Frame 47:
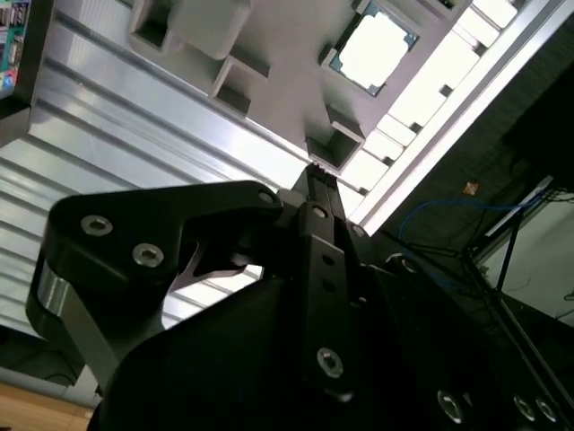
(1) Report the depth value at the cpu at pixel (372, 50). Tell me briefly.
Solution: That's 10.7 inches.
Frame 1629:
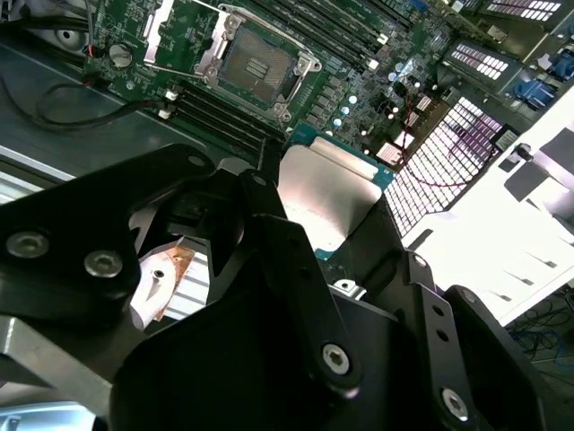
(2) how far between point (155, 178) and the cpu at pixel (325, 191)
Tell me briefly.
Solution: About 2.9 inches.
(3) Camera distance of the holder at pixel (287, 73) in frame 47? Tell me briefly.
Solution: The holder at pixel (287, 73) in frame 47 sits about 11.7 inches away.
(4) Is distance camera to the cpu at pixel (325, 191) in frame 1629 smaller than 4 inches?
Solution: No.
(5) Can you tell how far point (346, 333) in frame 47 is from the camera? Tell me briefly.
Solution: Estimated at 3.0 inches.
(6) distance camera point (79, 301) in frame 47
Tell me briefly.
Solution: Estimated at 2.9 inches.
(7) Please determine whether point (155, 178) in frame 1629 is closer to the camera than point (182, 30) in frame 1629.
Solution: Yes.
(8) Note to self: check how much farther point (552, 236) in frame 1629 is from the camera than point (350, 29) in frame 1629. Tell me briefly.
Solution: My estimate is 6.9 inches.
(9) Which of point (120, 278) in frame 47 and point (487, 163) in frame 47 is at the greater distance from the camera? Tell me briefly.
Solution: Point (487, 163) in frame 47 is the farther one.
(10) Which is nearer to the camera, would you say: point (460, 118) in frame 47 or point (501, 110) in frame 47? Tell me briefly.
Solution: Point (460, 118) in frame 47 sits closer.
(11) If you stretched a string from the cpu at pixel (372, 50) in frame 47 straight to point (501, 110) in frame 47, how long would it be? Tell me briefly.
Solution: Around 42.7 inches.
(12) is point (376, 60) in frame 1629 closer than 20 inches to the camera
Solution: Yes.
